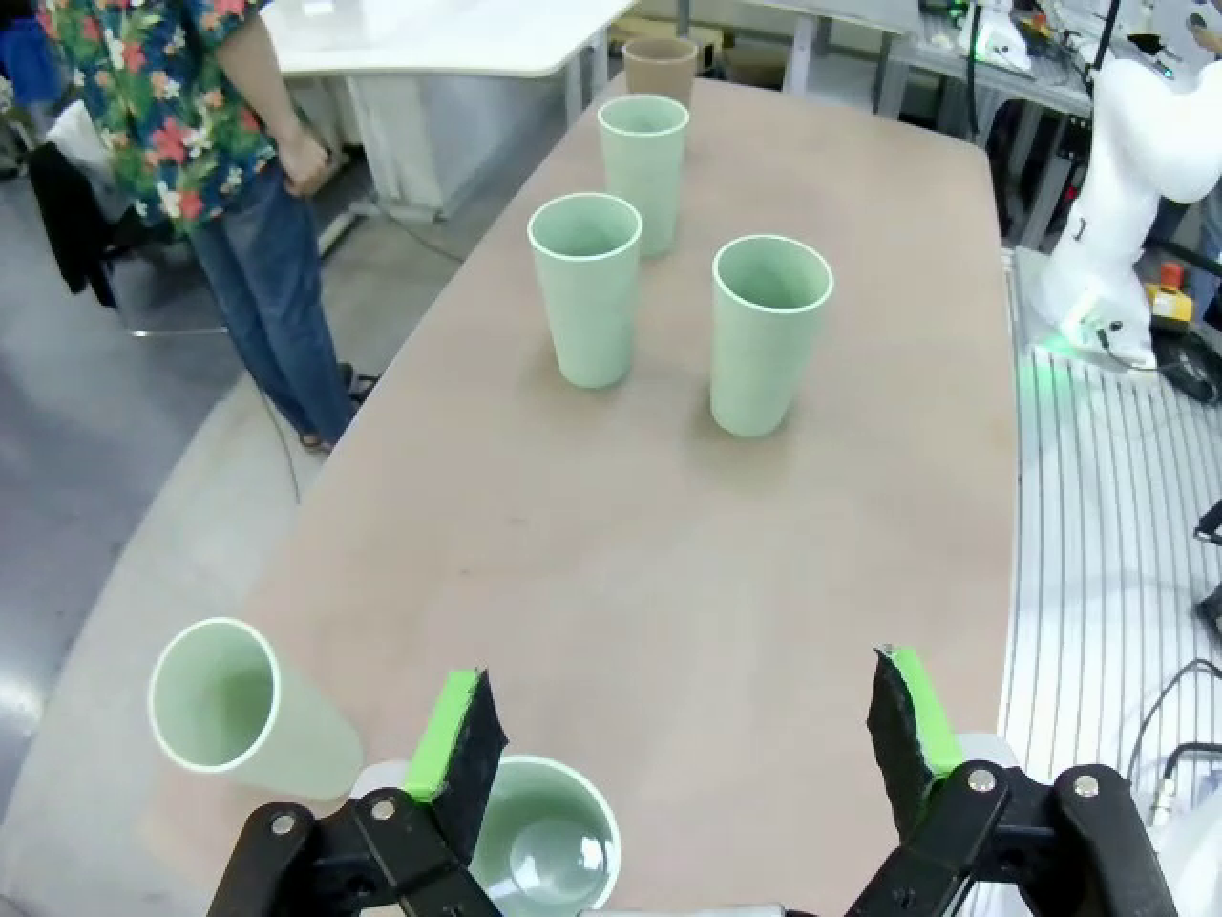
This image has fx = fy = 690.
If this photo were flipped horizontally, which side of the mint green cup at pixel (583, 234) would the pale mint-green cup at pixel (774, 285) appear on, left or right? left
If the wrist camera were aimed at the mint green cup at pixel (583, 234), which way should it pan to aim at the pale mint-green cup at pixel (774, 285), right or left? right
